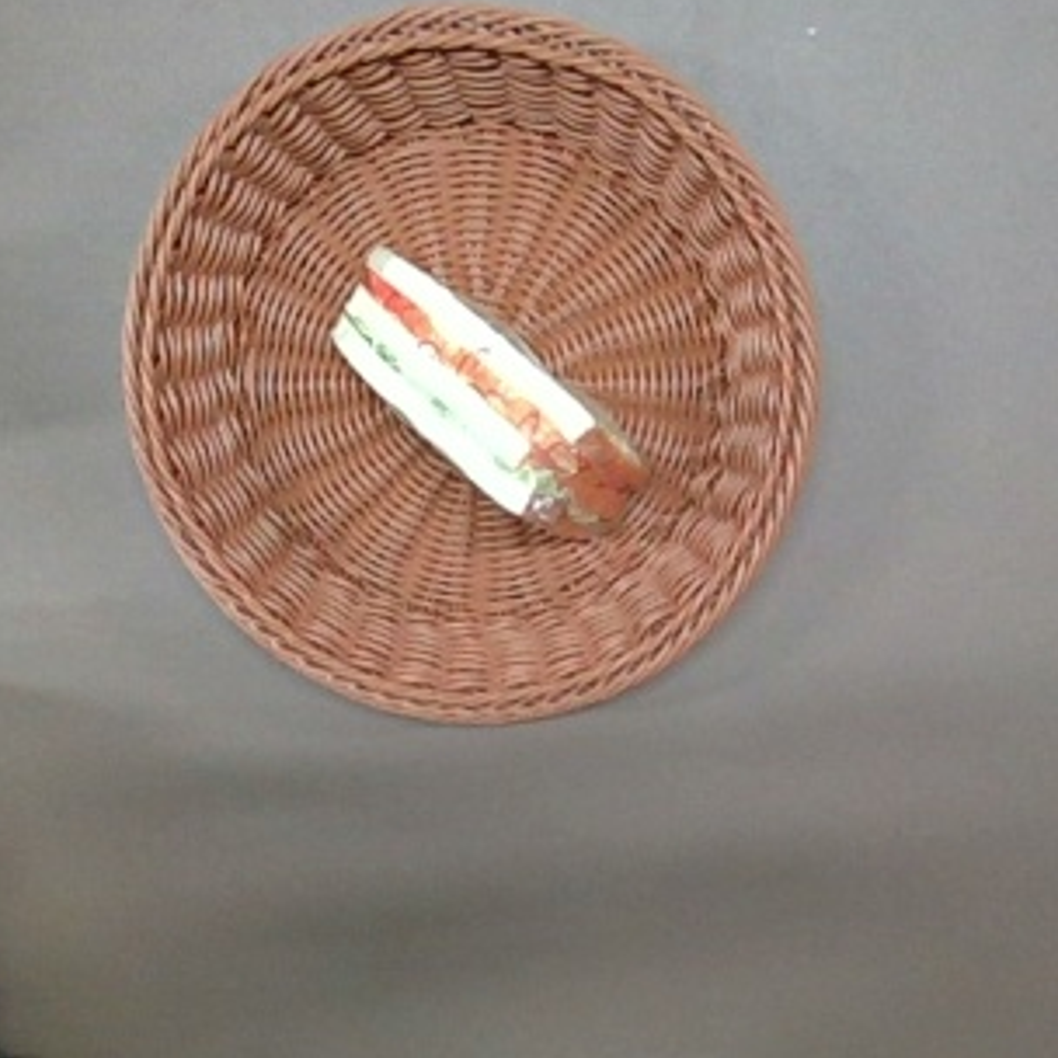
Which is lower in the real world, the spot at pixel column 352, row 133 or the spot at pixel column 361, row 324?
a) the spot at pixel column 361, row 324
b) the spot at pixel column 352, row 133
b) the spot at pixel column 352, row 133
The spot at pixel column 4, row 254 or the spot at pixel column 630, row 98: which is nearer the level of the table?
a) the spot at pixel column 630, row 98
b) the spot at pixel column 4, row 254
b) the spot at pixel column 4, row 254
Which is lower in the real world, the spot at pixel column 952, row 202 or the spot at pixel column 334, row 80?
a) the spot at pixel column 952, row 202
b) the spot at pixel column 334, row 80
a) the spot at pixel column 952, row 202
